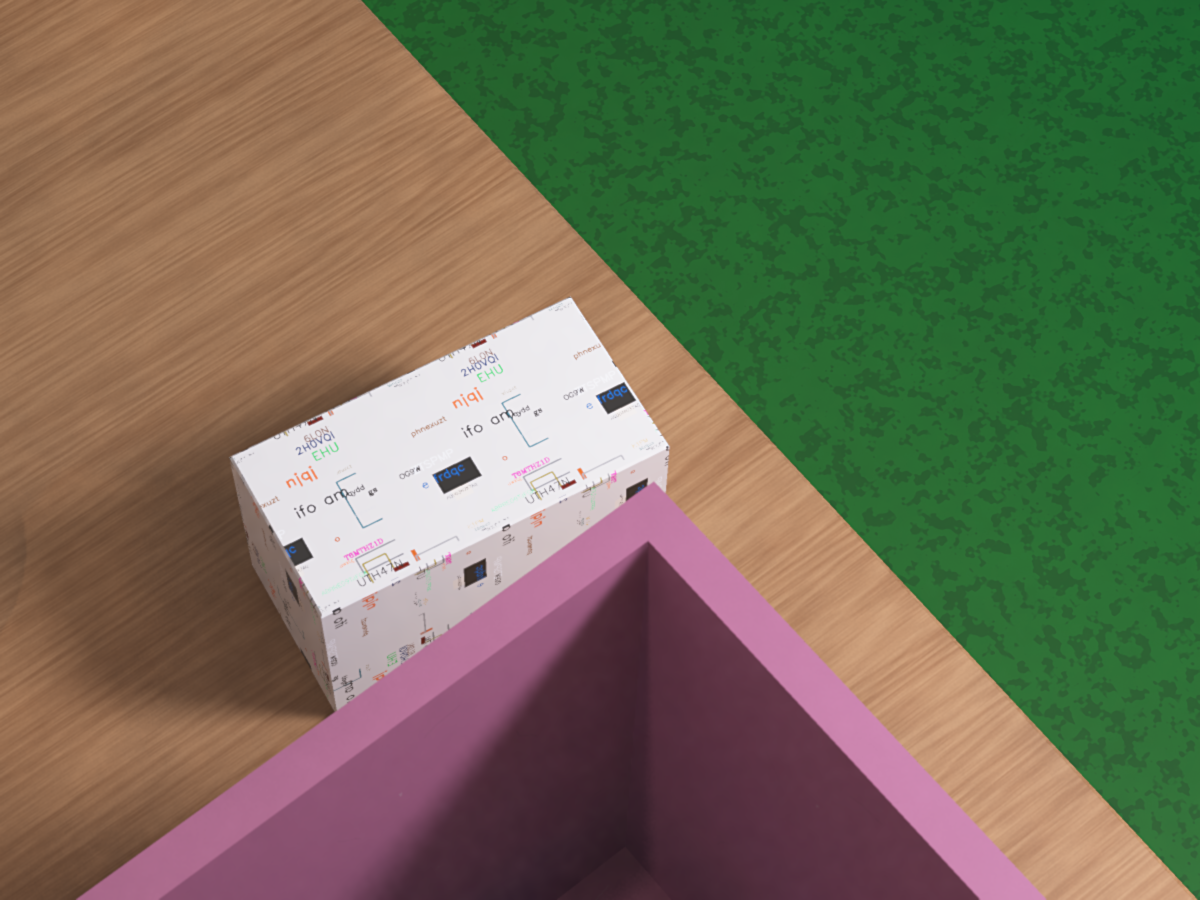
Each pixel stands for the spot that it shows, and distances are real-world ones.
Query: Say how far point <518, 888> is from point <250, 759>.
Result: 11.3 cm
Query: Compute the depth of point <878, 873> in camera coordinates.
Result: 67.4 cm
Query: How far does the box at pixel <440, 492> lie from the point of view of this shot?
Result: 83.5 cm
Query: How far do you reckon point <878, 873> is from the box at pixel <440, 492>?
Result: 22.2 cm
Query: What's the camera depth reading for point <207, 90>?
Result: 100.4 cm
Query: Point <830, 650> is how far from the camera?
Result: 89.7 cm
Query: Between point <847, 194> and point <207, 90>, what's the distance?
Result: 86.4 cm
